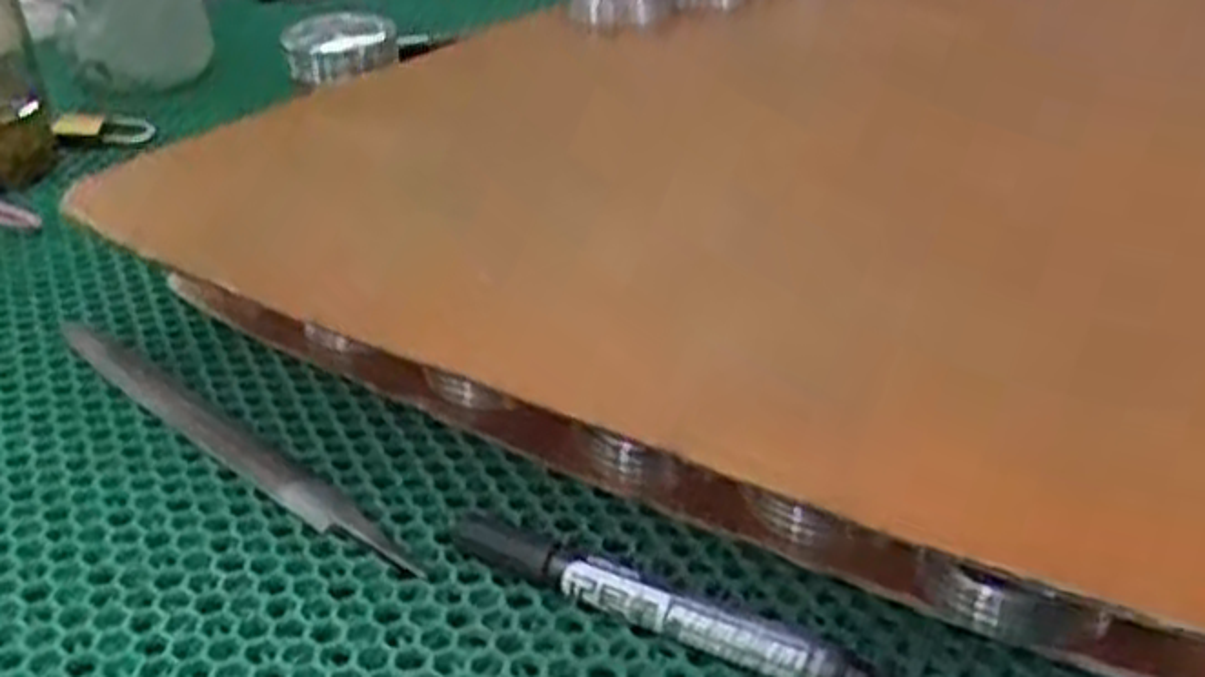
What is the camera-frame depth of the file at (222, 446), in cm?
49.5
